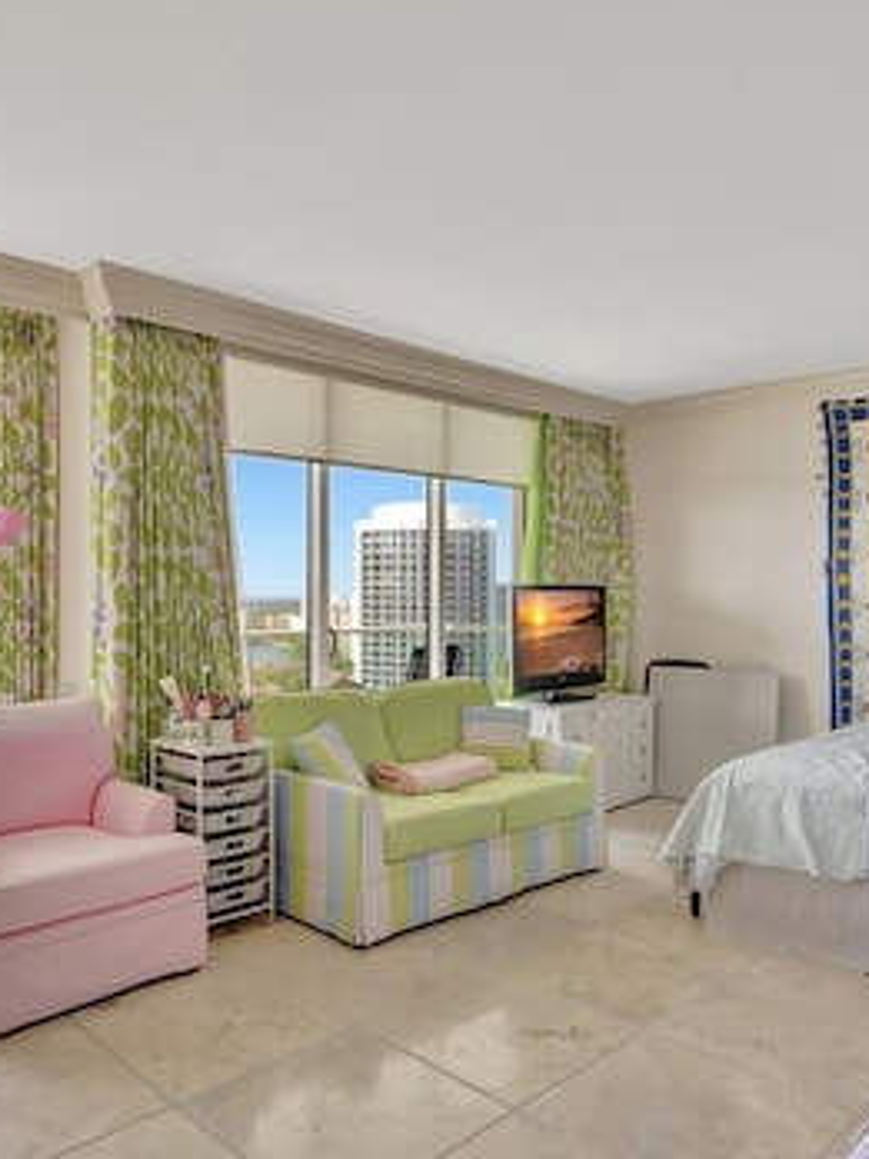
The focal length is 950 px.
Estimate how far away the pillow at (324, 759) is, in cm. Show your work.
Endpoints: (317, 725), (360, 788)
Real span ≈ 31.1 cm
Span in the image = √((360 − 317)² + (788 − 725)²) = 76 px
Distance = focal length × real span ÷ span in the image = 950 × 31.1 ÷ 76 = 388.8 cm
